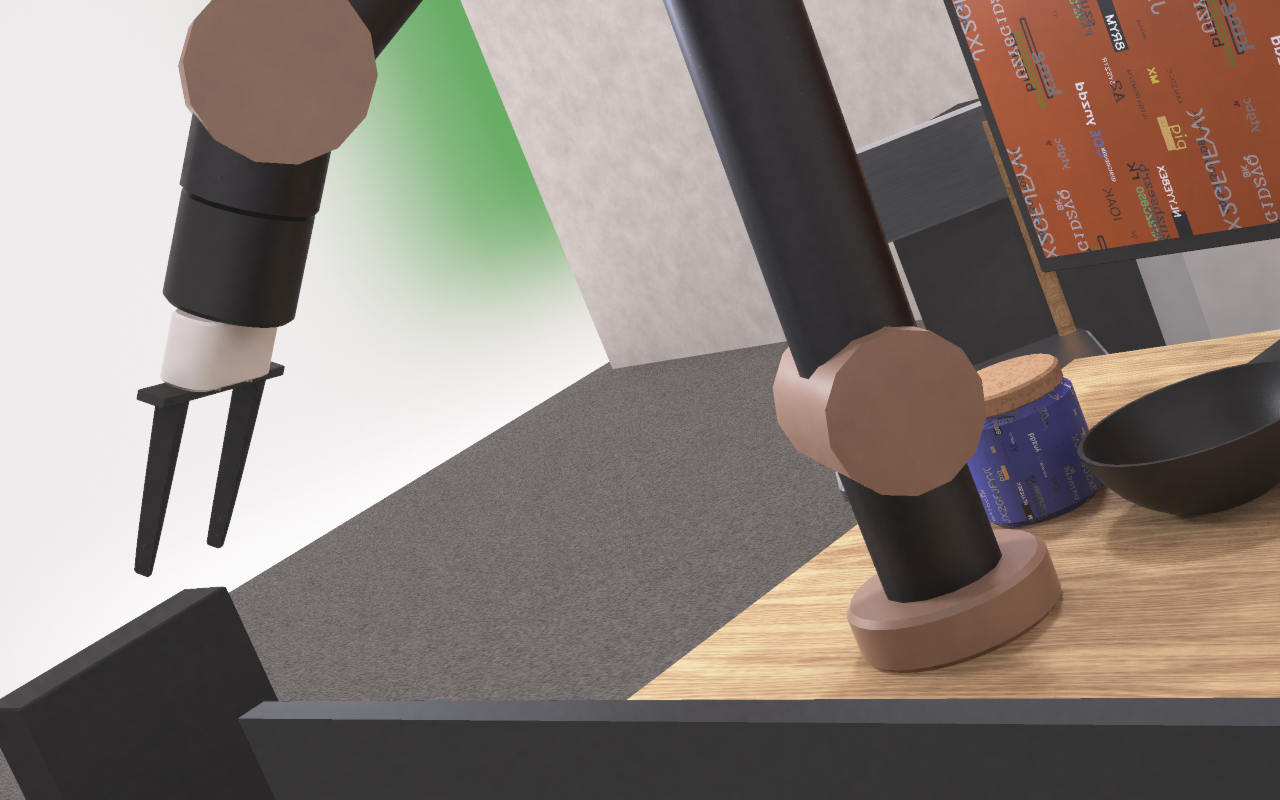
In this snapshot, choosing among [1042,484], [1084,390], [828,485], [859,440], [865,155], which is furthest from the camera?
[828,485]

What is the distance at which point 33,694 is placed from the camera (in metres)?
3.80

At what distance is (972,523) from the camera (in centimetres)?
131.0

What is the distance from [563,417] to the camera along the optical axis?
665.3 cm

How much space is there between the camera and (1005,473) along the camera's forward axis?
146.1 cm

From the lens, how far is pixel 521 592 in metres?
5.02

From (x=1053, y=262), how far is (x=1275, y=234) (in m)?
0.20

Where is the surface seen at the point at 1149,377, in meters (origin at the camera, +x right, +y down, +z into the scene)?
(0.389, -0.017, 1.686)

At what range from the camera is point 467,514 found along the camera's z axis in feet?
19.52

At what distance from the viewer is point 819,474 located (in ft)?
16.36

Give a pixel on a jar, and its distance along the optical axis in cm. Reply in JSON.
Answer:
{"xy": [1030, 444], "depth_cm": 145.1}

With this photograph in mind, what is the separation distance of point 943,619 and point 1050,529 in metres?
0.20

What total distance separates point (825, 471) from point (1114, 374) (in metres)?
3.27

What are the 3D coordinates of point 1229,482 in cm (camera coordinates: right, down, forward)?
(35.3, 4.9, 132.2)

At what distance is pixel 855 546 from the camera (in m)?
1.57

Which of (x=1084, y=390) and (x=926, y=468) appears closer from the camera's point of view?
(x=926, y=468)

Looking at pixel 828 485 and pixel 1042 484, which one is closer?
pixel 1042 484

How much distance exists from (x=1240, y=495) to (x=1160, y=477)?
0.05 metres
